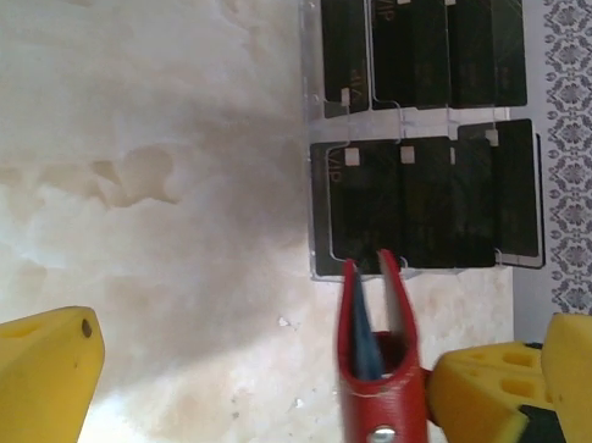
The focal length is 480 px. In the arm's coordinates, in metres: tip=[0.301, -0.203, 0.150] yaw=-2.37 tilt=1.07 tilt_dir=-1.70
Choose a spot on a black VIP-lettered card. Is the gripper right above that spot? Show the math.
Black VIP-lettered card: pixel (344, 44)
Where the gripper would land: (12, 279)
Offset right in the image ≈ 0.162 m
Offset up in the image ≈ 0.129 m
Image right, in the arm's axes = (cos(yaw), sin(yaw)) = (cos(-2.37), sin(-2.37)) = (-0.717, -0.697)
Image up, in the arm's axes = (-sin(yaw), cos(yaw)) = (0.697, -0.717)
Move = offset right × image right + offset up × image up = 0.162 × (-0.717, -0.697) + 0.129 × (0.697, -0.717) = (-0.026, -0.205) m
Target = tip + move = (0.301, -0.203) + (-0.026, -0.205) = (0.275, -0.408) m
Length of the move = √((-0.026)² + (-0.205)²) = 0.207 m
Lined up (within 0.02 m)? 0.207 ≥ 0.02, so no
